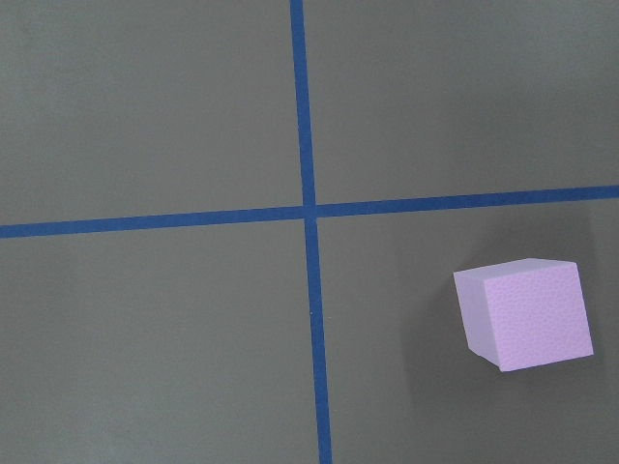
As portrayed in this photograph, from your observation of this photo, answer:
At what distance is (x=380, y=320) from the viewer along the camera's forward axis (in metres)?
0.353

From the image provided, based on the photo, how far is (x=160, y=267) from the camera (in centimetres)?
35.4

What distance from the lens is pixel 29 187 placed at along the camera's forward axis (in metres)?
0.355

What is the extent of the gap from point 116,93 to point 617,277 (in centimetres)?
42.0

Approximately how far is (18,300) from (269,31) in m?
0.291

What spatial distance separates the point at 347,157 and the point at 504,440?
25.4 cm

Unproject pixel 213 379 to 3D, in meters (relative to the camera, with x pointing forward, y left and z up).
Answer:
(0.354, 0.076, -0.115)

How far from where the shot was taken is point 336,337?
353mm

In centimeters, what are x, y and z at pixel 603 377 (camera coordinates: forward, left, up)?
(35.1, -23.1, -11.3)

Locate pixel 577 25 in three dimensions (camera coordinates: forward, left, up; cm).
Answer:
(35.1, -21.1, 16.4)

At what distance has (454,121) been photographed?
1.155ft

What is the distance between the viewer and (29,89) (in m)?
0.355

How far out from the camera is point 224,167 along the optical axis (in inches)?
13.92

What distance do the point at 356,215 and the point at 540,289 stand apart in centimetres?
13.8

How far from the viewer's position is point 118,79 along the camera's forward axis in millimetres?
354

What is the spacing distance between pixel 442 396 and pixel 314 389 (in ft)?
0.329

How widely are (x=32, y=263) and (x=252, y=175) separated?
0.618 feet

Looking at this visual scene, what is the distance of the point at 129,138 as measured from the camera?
1.162 ft
